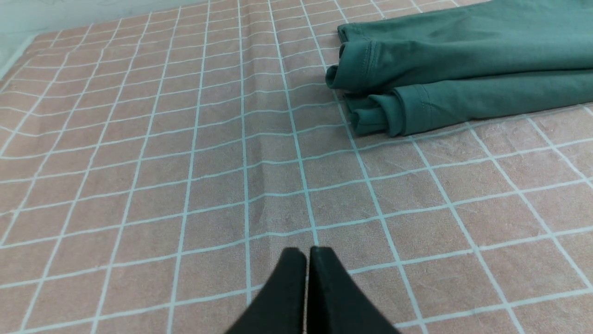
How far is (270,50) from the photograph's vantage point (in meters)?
0.522

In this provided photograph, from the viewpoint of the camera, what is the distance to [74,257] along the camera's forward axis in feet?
1.002

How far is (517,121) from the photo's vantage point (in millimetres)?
351

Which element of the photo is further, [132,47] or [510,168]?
[132,47]

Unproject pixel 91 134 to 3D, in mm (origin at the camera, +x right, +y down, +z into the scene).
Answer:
(-211, -38, 429)

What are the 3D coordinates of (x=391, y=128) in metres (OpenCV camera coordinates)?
(0.076, -0.036, 0.344)

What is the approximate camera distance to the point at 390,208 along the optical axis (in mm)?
297

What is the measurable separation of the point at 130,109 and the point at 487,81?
1.171 ft

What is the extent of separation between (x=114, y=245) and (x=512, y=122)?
1.081ft

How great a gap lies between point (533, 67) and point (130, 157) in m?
0.360

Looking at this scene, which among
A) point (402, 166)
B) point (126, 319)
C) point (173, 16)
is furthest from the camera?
point (173, 16)

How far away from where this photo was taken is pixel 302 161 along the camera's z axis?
0.351 m

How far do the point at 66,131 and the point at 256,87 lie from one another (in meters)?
0.203

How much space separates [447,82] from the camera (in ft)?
1.144

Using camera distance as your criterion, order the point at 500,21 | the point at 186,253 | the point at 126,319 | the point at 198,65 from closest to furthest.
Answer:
the point at 126,319 → the point at 186,253 → the point at 500,21 → the point at 198,65

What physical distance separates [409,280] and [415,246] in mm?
27

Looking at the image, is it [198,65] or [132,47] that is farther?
[132,47]

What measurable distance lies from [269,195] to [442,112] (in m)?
0.156

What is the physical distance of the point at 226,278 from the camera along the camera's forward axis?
0.272 m

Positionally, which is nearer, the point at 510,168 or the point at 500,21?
the point at 510,168

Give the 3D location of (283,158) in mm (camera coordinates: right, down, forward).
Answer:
(-13, -11, 356)

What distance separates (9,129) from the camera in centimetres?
44.1

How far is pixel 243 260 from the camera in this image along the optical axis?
0.922 feet
